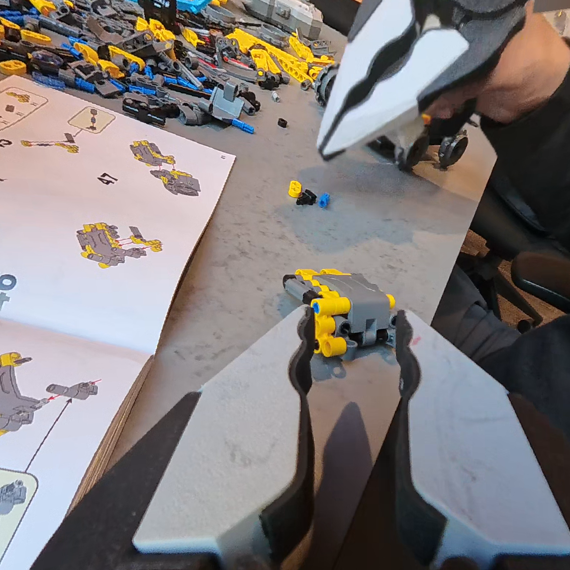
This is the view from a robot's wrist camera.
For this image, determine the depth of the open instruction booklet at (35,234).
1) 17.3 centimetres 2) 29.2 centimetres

1

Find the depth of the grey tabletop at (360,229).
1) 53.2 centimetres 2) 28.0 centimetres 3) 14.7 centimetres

2

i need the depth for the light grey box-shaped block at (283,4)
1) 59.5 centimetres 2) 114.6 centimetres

1

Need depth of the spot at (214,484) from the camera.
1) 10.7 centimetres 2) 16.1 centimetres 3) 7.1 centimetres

3

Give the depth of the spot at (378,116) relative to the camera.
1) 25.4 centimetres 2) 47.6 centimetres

1

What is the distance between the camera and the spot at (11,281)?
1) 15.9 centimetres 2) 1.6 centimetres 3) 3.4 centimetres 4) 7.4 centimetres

1

